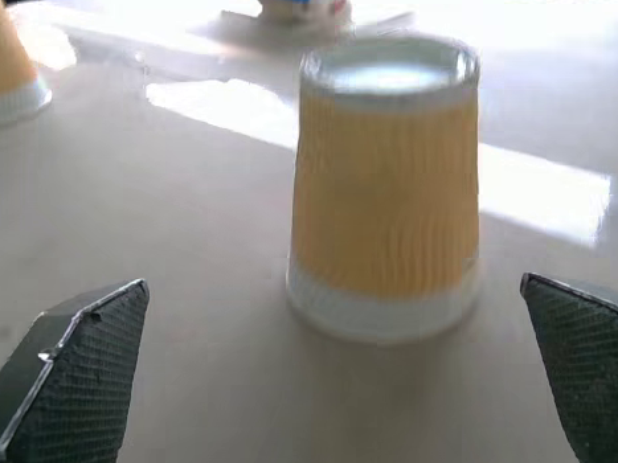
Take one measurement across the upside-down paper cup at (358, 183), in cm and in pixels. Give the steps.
True span ≈ 6.3 cm
Endpoints: (293, 179), (478, 192)
Span in the image = √((478 − 293)² + (192 − 179)²) = 185 px
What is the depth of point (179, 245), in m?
0.227
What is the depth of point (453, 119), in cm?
15.2
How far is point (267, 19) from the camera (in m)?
0.489
